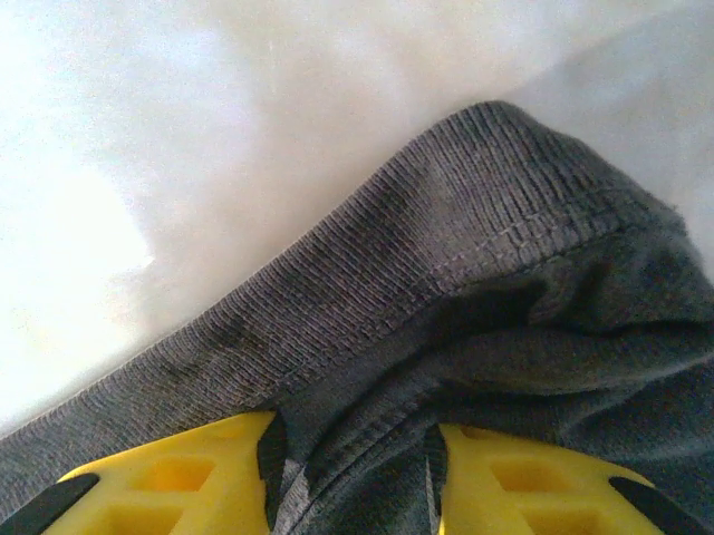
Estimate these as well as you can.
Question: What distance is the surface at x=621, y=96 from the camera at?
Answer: 71 millimetres

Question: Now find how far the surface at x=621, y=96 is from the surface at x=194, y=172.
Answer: 71 millimetres

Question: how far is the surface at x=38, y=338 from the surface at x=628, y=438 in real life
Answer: 120 millimetres

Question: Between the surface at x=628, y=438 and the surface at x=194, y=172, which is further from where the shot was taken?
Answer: The surface at x=628, y=438

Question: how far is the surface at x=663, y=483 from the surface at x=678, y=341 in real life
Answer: 42 millimetres

